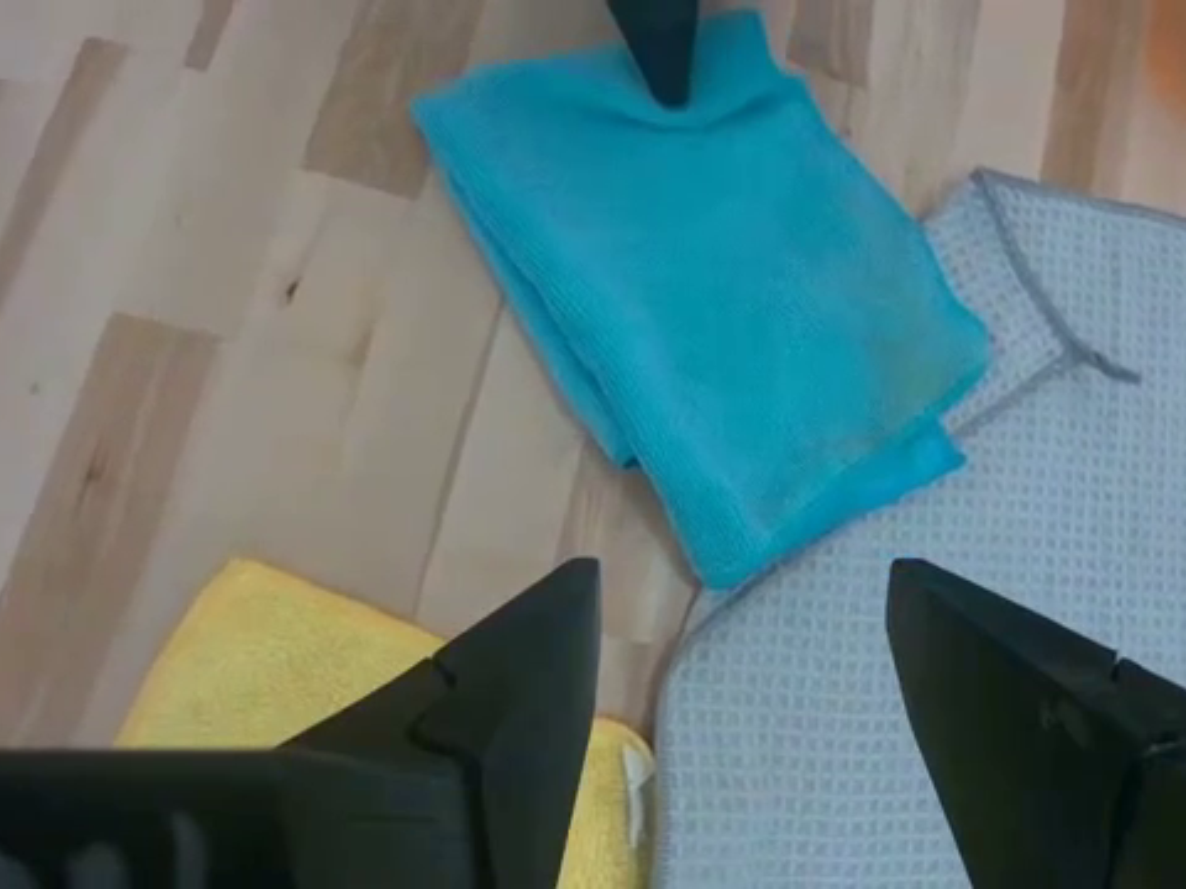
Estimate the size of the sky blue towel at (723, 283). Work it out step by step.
Physical size ≈ 22.0 cm
Opposite edges: (576, 54), (867, 507)
Apparent size = √((867 − 576)² + (507 − 54)²) = 538 px
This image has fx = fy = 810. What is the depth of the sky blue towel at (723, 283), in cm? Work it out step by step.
Depth = focal length × physical size / apparent size = 810 × 22.0 / 538 = 33.1 cm
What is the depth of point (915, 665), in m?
0.10
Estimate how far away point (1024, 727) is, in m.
0.07
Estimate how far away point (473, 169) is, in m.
0.31
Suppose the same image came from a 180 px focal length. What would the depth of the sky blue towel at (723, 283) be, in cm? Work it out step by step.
Depth = focal length × physical size / apparent size = 180 × 22.0 / 538 = 7.4 cm
